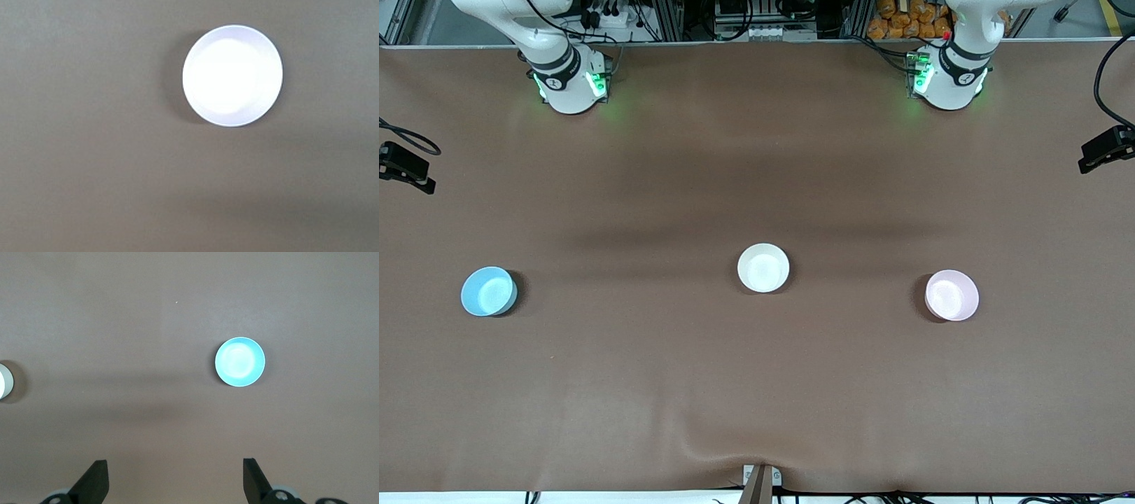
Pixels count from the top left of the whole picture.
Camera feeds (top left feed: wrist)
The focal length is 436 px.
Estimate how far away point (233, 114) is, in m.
0.569
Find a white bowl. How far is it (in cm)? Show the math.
Location: (232, 76)
Endpoints: (232, 25), (232, 127)
Size in pixels = 127 - 25 = 102 px
Actual size ≈ 12.6 cm
Distance = focal length × actual size / size in pixels = 436 × 12.6 / 102 = 53.9 cm
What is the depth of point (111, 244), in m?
0.630
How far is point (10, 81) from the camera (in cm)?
57.9
